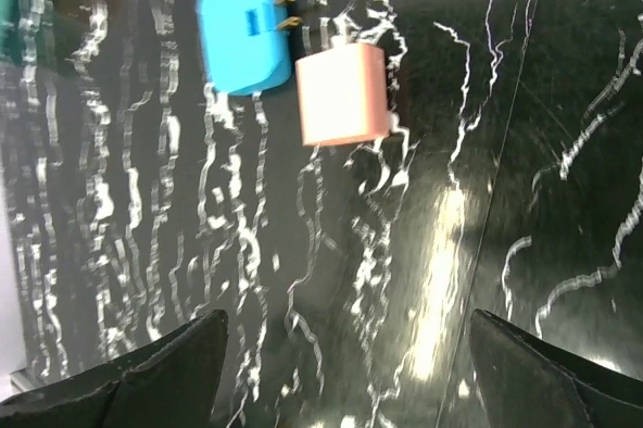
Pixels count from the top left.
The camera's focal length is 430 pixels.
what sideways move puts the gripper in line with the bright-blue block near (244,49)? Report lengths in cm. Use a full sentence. Relative to the jaws, the side-to-side position of the bright-blue block near (244,49) is 6.0cm to the left.
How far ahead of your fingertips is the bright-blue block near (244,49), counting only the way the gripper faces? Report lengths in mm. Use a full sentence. The axial distance from the jaws to the bright-blue block near (244,49) is 172mm.
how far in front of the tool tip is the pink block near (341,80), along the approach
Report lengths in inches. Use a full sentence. To be level with the pink block near (341,80), the gripper must still advance 4.6in.
